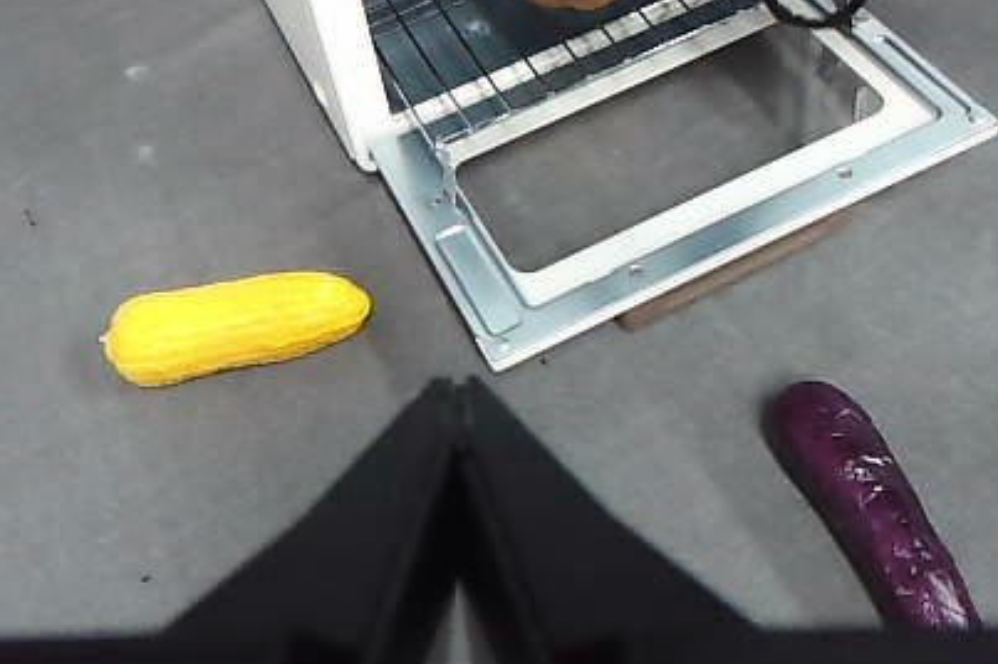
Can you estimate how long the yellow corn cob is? 5.3 in
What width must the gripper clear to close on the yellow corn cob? 1.7 in
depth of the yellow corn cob 22.3 in
